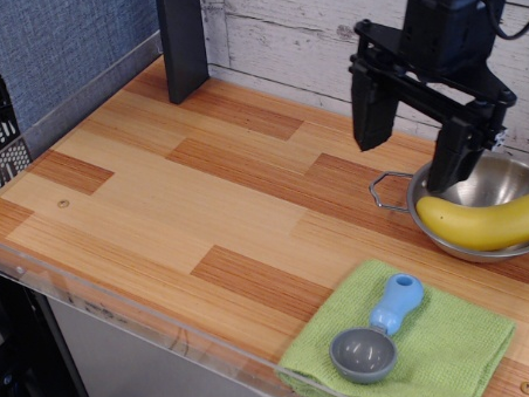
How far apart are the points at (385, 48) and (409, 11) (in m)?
0.028
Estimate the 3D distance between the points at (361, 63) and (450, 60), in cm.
5.4
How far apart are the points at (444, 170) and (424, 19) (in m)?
0.077
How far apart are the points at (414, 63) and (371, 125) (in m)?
0.057
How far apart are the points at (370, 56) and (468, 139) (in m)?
0.075
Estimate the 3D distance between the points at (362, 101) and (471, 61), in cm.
6.2
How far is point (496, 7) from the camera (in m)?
0.357
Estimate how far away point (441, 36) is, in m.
0.342
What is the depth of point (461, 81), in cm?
35.1
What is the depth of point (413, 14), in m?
0.349
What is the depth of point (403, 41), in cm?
36.1
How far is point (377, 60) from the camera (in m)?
0.388
